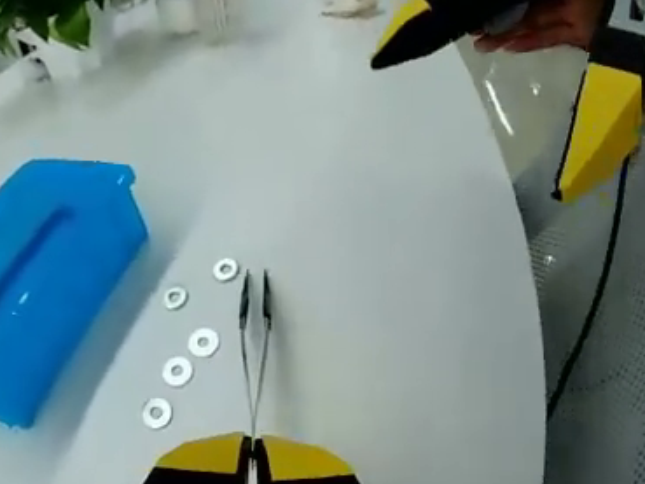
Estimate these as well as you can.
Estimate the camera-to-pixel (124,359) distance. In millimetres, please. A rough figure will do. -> Close to 174 millimeters.
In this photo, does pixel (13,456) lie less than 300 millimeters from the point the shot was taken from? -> yes
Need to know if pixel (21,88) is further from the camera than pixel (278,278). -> yes
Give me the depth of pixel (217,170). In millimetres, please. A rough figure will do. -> About 281 millimeters.
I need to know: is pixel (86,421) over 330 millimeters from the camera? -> no
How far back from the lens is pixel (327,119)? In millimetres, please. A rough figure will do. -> Close to 332 millimeters.
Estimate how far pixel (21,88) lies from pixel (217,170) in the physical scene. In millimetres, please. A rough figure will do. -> It's about 606 millimeters.
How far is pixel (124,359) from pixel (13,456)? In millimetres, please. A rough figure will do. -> Approximately 97 millimeters.
